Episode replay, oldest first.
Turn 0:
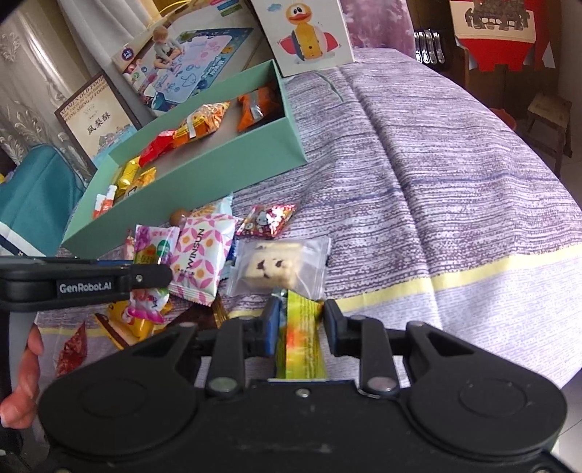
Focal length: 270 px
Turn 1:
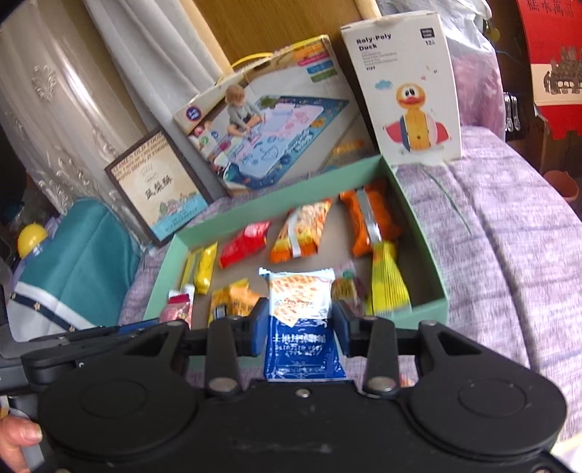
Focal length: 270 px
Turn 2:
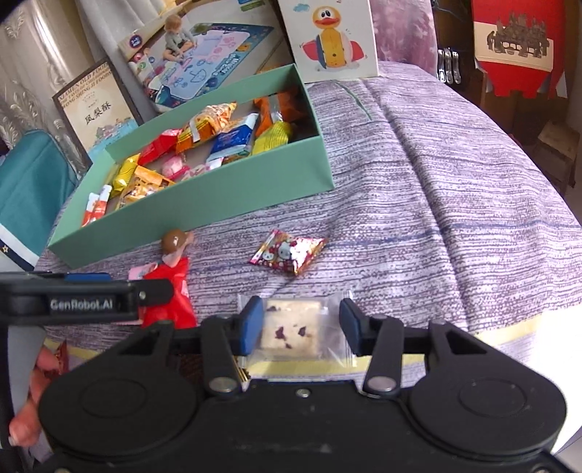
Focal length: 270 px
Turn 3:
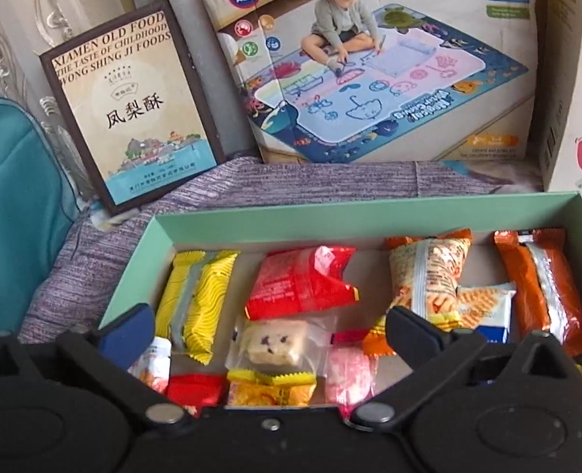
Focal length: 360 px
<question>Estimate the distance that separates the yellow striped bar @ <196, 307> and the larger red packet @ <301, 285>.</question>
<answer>About 3.5 in apart.</answer>
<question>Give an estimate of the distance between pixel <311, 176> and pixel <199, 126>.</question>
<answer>I'd say 5.7 in.</answer>
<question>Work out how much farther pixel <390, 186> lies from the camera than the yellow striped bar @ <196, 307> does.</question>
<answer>It's 3.0 in farther away.</answer>
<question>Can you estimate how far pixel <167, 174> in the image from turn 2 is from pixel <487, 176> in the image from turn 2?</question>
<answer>Around 14.8 in.</answer>
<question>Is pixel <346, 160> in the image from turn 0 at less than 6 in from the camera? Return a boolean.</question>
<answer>False</answer>
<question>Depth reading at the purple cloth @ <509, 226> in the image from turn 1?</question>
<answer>10.1 in, roughly.</answer>
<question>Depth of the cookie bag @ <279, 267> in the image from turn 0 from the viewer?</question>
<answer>It's about 7.3 in away.</answer>
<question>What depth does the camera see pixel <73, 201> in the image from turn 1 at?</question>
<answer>It's roughly 20.7 in from the lens.</answer>
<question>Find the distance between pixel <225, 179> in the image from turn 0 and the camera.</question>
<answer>About 10.5 in from the camera.</answer>
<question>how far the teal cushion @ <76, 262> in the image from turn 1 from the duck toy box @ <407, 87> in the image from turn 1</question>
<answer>It's about 26.9 in.</answer>
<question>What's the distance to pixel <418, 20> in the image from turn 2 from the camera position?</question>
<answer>It's 15.3 in away.</answer>
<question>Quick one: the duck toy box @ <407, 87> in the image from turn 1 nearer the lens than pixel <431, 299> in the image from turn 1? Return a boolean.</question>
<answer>False</answer>
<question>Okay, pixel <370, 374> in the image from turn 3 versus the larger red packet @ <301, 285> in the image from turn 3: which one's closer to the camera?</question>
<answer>That's pixel <370, 374> in the image from turn 3.</answer>
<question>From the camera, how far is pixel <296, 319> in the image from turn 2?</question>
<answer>Looks like 5.3 in.</answer>
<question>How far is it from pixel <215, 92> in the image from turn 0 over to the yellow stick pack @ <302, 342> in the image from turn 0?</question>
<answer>About 16.9 in, straight-line.</answer>
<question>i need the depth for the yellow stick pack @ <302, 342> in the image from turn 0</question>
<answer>Close to 4.7 in.</answer>
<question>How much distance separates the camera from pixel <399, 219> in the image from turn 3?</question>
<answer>Maybe 10.7 in.</answer>
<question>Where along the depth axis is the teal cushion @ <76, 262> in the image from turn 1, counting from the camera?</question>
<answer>Its depth is about 16.7 in.</answer>
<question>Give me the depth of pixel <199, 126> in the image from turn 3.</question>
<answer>Maybe 15.7 in.</answer>
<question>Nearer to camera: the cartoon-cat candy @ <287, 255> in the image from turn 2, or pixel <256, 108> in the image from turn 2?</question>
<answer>I'd say the cartoon-cat candy @ <287, 255> in the image from turn 2.</answer>
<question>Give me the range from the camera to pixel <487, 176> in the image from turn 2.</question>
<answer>It's roughly 8.6 in from the lens.</answer>
